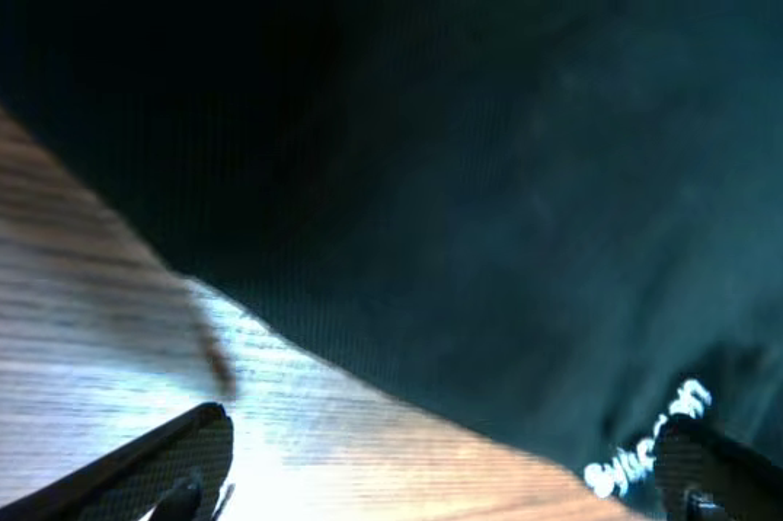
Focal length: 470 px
What's the gripper-frame vertical offset between the gripper's line and the black fabric at column 550, row 204?
Answer: 0.041 m up.
left/right distance from the fingertips to the black fabric at column 550, row 204
Answer: 0.022 m to the right.
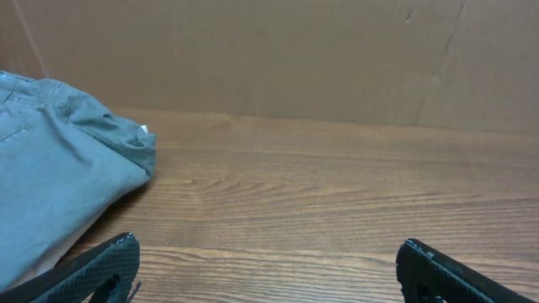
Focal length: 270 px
left/right distance from the fingertips to the light blue garment at column 77, row 151
Answer: 0.204 m to the left.
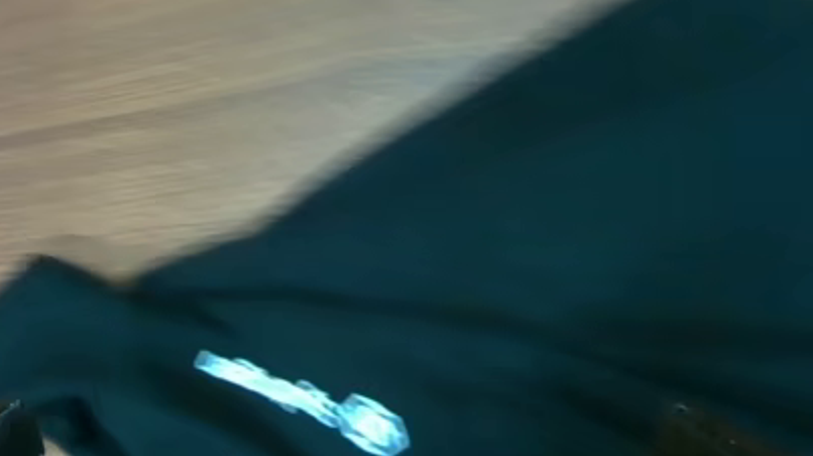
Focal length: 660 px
left/right distance from the fingertips to the black fabric at column 678, row 224
Answer: 0.153 m to the right.
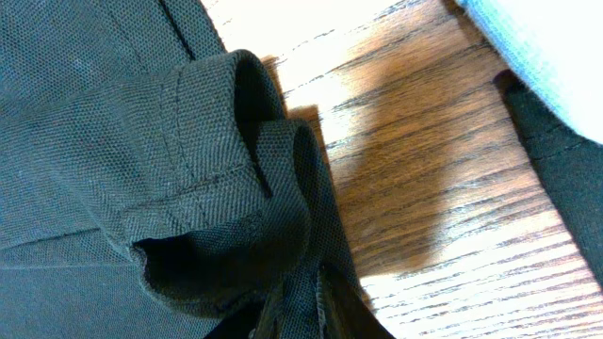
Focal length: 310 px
left/right distance from the fingertips to the black fabric at column 566, row 156
Answer: 0.063 m to the right.
